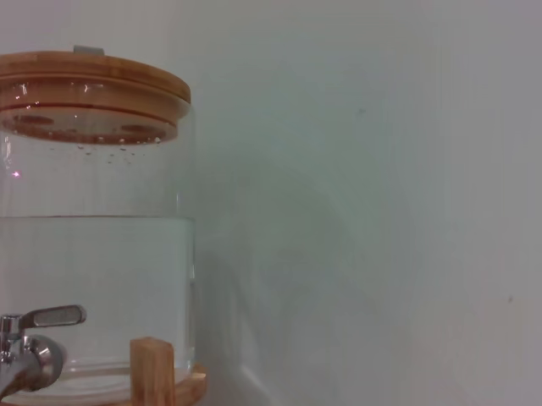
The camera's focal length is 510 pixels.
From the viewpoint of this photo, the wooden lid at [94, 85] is 0.32 m away.
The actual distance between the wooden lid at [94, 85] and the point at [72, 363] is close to 0.18 m.
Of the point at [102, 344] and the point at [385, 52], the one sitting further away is the point at [385, 52].
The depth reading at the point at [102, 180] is 0.34 m.
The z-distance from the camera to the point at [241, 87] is 0.49 m.
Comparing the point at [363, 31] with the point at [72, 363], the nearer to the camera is the point at [72, 363].
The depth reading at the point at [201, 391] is 0.38 m.
